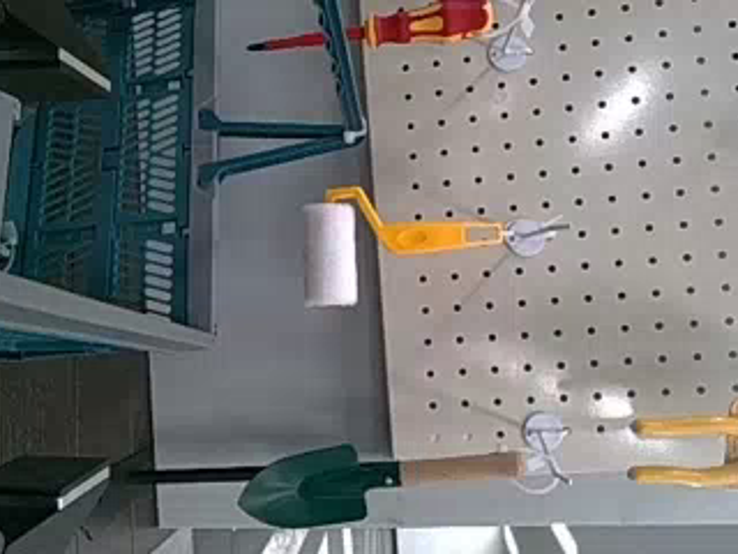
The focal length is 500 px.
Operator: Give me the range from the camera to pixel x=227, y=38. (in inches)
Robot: 21.2 inches.
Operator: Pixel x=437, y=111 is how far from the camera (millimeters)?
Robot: 473 millimeters.
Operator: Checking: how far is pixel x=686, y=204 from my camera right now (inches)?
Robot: 17.6 inches.
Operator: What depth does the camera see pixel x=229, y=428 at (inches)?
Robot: 20.4 inches.
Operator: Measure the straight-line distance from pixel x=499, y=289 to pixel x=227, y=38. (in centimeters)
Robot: 39.3 centimeters.
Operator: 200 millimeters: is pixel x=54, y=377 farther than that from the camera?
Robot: Yep.
